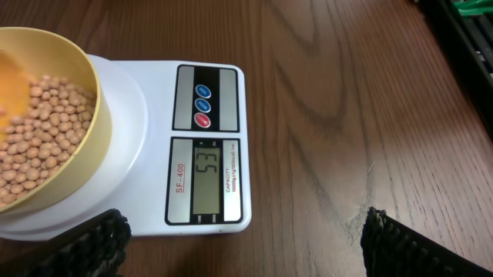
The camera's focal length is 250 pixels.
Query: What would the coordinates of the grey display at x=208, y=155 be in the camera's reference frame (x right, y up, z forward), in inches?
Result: (-1.3, -0.5, 7.9)
